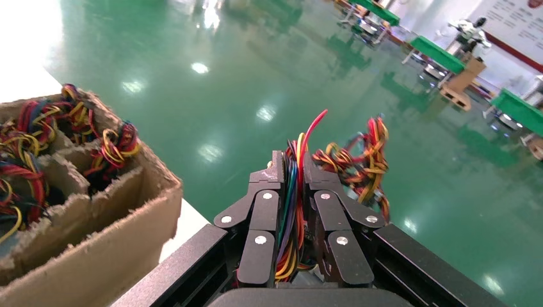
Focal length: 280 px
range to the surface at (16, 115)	0.399 m.
